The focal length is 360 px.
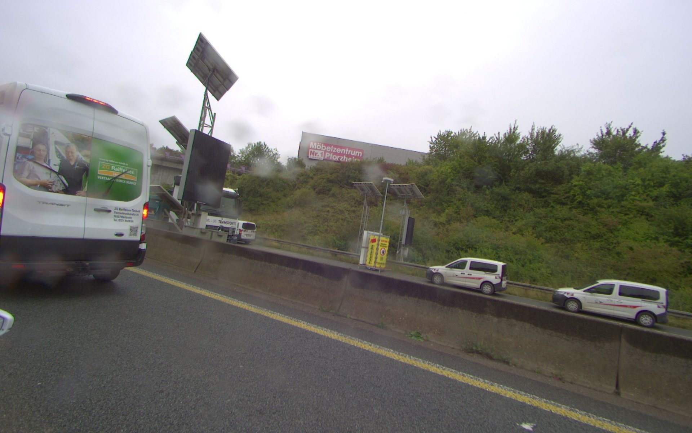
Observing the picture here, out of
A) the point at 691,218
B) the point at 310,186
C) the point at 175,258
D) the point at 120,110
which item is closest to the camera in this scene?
the point at 120,110

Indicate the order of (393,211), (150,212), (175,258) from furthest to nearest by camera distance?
(393,211)
(175,258)
(150,212)

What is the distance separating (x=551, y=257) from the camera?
2441 cm

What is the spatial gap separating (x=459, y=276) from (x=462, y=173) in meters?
19.8

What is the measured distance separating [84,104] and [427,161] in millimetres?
45267

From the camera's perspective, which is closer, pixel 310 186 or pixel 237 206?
pixel 237 206

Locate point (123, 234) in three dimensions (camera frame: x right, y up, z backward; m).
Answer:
(-3.36, -0.11, -5.34)

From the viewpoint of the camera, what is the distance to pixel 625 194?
27648 mm

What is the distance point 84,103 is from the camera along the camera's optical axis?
16.1ft

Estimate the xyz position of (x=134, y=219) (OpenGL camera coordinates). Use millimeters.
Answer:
(-3324, 106, -5550)

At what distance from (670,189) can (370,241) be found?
22274 mm

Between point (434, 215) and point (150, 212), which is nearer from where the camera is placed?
point (150, 212)

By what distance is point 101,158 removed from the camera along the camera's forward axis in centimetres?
510

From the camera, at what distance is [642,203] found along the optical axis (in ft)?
84.5

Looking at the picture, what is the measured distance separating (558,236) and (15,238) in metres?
30.6

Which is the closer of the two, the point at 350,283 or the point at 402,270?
the point at 350,283

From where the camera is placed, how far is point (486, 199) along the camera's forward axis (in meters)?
33.8

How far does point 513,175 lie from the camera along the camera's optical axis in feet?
112

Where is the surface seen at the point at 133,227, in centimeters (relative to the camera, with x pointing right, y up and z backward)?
(-333, -2, -553)

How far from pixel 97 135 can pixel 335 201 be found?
3729 centimetres

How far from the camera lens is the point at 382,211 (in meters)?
33.7

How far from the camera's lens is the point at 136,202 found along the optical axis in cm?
561

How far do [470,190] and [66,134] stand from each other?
34547 mm
